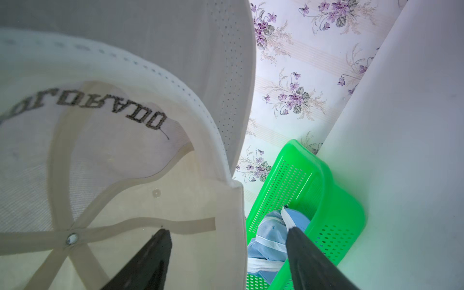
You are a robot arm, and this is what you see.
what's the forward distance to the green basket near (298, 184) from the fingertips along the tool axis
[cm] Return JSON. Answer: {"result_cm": 29.2}
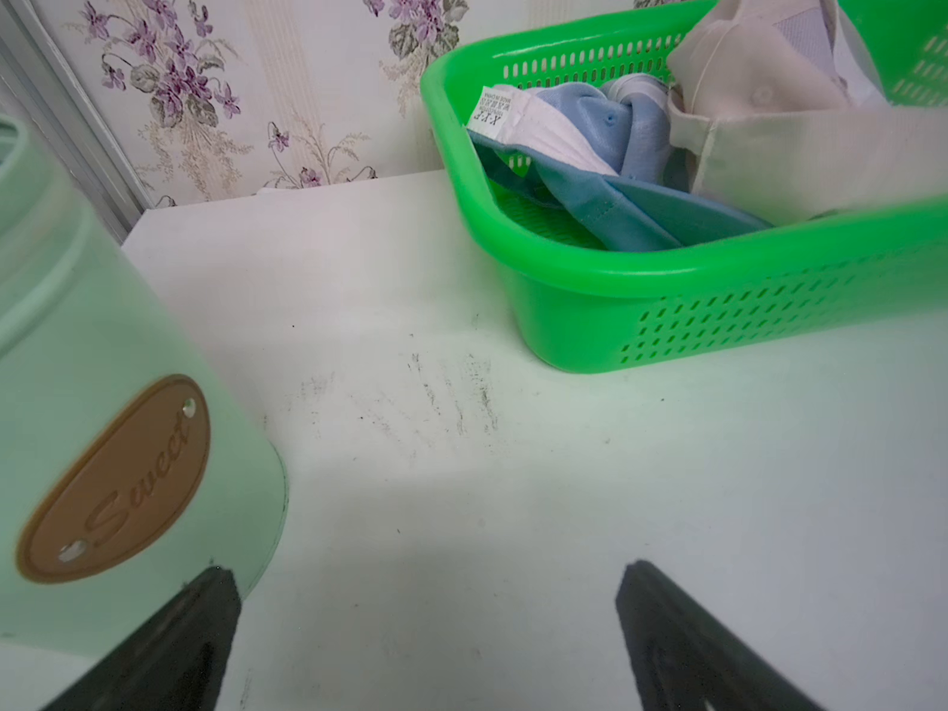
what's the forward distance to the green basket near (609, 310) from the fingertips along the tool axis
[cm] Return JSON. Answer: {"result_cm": 9.0}
